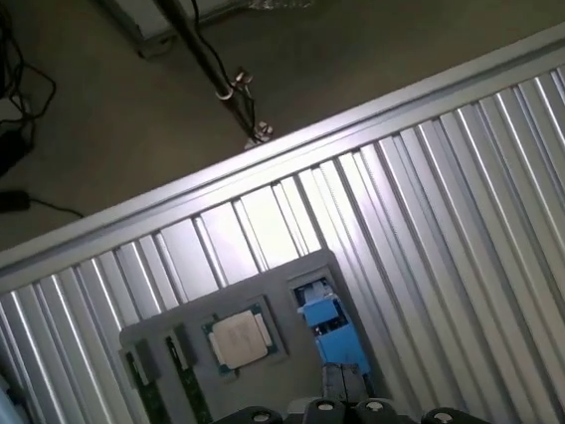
I'm wondering whether the chip is less wide than 6 cm. Answer yes or no. Answer: Yes
Next, the distance between the chip located at (238, 338) and the disk located at (331, 325). I need it in centimetres. Just the number. Answer: 15.6
Is the ribbed metal table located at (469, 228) nearer the camera than the disk, or is it the reverse? Answer: disk
